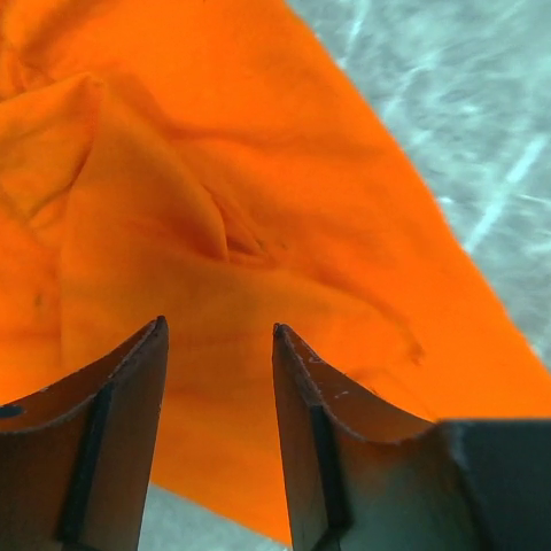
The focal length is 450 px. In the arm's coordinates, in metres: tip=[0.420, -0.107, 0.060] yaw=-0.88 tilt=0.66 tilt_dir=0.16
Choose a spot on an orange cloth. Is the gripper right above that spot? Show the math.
Orange cloth: at (119, 163)
Where the gripper would land: (187, 291)
Gap right in the picture ~ -0.023 m
Gap up in the picture ~ 0.053 m
Picture right, in the arm's axes = (cos(yaw), sin(yaw)) = (cos(-0.88), sin(-0.88)) = (0.637, -0.771)
Picture up, in the arm's axes = (-sin(yaw), cos(yaw)) = (0.771, 0.637)
Move = gap right * picture right + gap up * picture up = -0.023 * (0.637, -0.771) + 0.053 * (0.771, 0.637) = (0.026, 0.051) m
New position = tip + move = (0.420, -0.107) + (0.026, 0.051) = (0.446, -0.056) m
Distance to move = sqrt(0.026**2 + 0.051**2) = 0.057 m
Lined up (within 0.02 m)? 0.057 >= 0.02, so no
